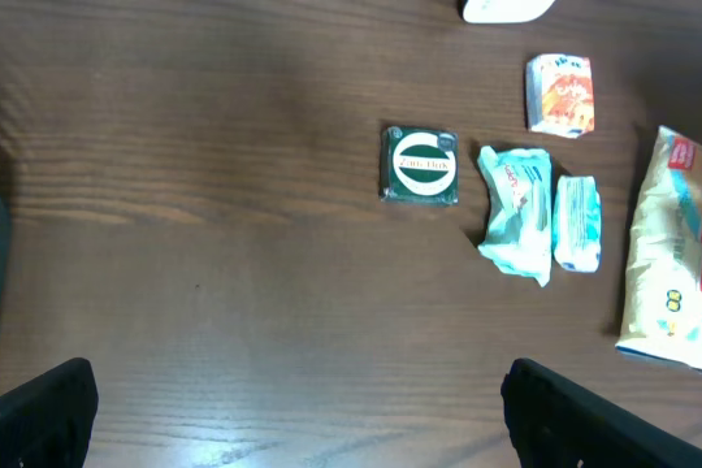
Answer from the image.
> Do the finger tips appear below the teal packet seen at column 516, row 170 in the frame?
yes
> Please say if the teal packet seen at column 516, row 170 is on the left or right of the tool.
right
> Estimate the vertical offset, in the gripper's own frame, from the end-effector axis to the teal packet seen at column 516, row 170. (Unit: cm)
3.9 down
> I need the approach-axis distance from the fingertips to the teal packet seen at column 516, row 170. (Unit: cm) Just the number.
28.6
